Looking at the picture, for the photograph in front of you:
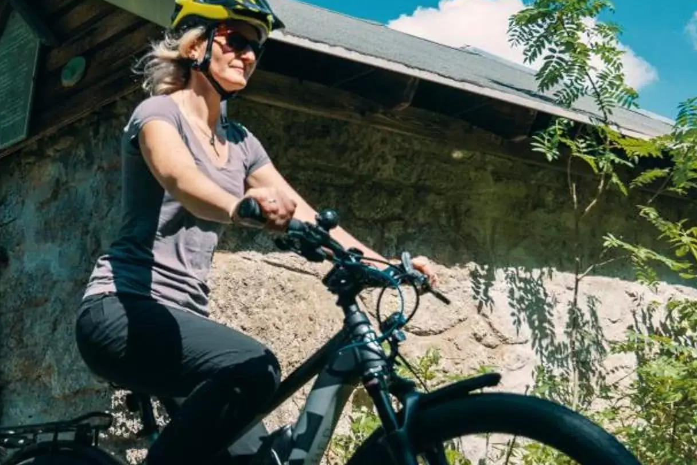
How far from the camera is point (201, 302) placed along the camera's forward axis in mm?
3065

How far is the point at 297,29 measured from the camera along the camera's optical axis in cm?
460

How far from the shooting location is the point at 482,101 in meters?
5.39

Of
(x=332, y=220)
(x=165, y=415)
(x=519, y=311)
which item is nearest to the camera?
(x=332, y=220)

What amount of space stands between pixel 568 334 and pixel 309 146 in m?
1.89

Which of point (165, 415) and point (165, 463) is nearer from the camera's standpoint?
point (165, 463)

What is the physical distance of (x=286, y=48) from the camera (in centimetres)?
449

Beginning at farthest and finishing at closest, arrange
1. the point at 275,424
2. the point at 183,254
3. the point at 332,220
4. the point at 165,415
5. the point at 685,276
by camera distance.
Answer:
the point at 685,276, the point at 275,424, the point at 165,415, the point at 183,254, the point at 332,220

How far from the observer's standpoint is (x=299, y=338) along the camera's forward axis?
5000mm

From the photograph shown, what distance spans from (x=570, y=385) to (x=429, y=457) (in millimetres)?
3528

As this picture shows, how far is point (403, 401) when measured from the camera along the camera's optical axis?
8.50ft

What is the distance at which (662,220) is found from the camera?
6.43m

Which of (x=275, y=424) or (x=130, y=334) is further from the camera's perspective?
(x=275, y=424)

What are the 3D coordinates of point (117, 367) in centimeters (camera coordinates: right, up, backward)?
(-60, -35, -292)

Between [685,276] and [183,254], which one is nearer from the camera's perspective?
[183,254]

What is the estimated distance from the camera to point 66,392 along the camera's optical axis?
533 cm

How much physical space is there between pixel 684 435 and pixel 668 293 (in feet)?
5.14

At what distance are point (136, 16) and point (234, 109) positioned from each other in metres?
0.67

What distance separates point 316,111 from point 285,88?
8.0 inches

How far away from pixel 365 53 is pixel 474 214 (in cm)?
141

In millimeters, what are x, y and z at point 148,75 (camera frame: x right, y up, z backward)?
(-539, 423, -3027)

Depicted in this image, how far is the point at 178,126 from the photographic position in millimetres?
2850

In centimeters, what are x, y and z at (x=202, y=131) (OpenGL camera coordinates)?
(-39, 27, -300)
